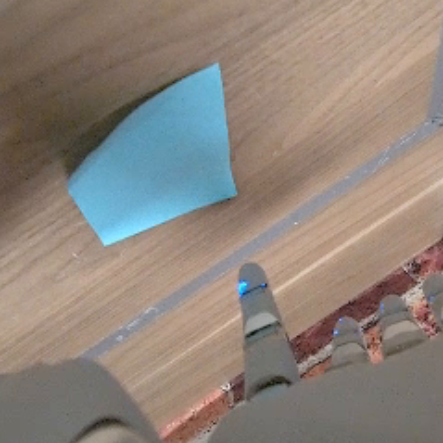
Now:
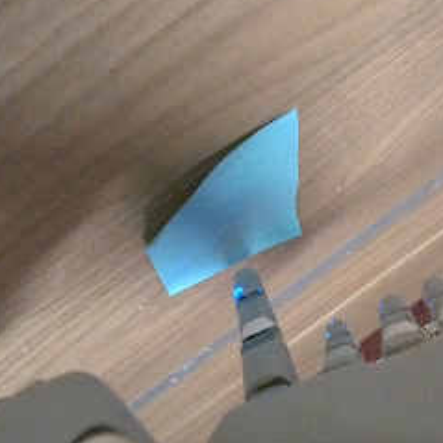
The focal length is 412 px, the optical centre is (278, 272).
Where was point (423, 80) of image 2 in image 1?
[352, 49]
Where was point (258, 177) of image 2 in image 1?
[183, 130]
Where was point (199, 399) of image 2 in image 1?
[149, 361]
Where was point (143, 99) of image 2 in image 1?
[52, 34]
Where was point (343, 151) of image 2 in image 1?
[275, 113]
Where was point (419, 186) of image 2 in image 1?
[364, 160]
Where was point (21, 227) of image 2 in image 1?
out of view
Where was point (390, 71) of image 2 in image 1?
[315, 35]
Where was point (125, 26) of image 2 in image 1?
out of view
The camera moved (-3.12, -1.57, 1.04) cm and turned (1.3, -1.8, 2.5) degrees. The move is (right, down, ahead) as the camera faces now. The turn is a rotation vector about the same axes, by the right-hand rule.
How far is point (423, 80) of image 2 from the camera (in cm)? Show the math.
In image 1: (352, 49)
Lens distortion: small, but non-square pixels can throw off triangulation
Depth ≈ 20.3 cm
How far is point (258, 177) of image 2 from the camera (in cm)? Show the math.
In image 1: (183, 130)
Lens distortion: small, but non-square pixels can throw off triangulation
Depth ≈ 18.4 cm
